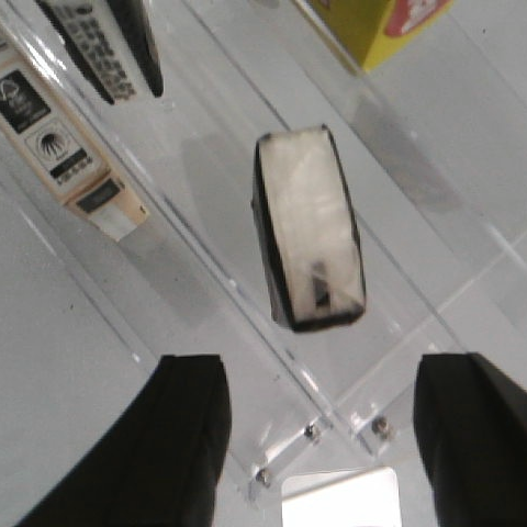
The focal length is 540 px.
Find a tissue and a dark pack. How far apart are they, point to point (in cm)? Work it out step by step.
Tissue: at (307, 231), depth: about 15.1 cm
Dark pack: at (110, 45), depth: about 18.2 cm
Gap in the image plane: about 9.1 cm
Depth gap = 18.2 - 15.1 = 3.1 cm
Straight-line distance = sqrt(gap in the image plane^2 + depth gap^2) = sqrt(9.1^2 + 3.1^2) = 9.6 cm
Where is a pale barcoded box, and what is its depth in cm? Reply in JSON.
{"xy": [55, 136], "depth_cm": 20.8}
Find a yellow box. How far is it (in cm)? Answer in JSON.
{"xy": [384, 26], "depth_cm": 14.6}
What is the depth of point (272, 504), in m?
0.28
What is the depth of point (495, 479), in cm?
8.2
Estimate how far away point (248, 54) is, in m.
0.32
